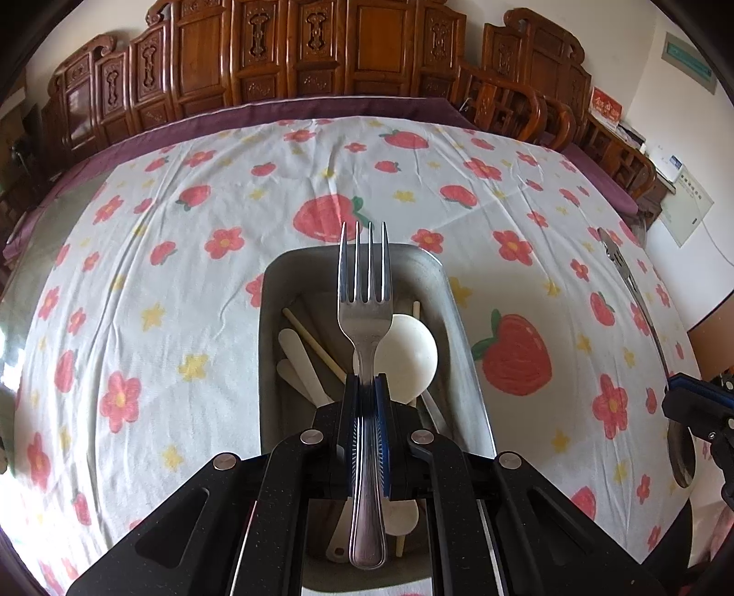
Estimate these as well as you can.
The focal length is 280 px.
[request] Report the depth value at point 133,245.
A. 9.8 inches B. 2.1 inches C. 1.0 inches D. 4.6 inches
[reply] A. 9.8 inches
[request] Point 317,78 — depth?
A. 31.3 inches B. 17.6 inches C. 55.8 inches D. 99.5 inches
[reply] A. 31.3 inches
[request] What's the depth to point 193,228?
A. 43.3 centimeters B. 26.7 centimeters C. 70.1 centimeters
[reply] B. 26.7 centimeters
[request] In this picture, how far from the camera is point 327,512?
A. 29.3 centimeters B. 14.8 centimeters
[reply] B. 14.8 centimeters
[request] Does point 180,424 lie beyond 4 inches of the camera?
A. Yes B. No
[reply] A. Yes
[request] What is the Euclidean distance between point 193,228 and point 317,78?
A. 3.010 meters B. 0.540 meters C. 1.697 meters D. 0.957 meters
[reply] D. 0.957 meters
